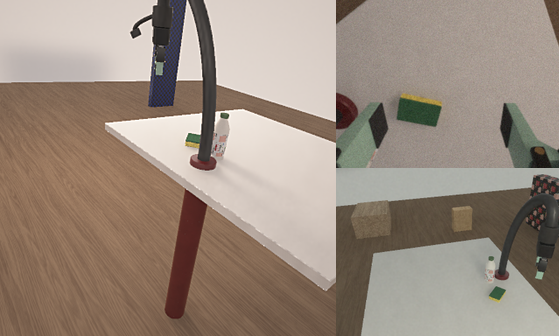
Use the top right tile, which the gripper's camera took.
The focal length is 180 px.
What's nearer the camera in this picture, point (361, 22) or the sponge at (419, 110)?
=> point (361, 22)
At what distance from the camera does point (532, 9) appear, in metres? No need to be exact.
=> 0.32 m
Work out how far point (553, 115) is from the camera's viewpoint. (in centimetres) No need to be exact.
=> 43 cm
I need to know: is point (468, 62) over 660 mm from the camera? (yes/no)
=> no
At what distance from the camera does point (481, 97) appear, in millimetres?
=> 413 mm
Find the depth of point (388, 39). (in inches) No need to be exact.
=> 14 in
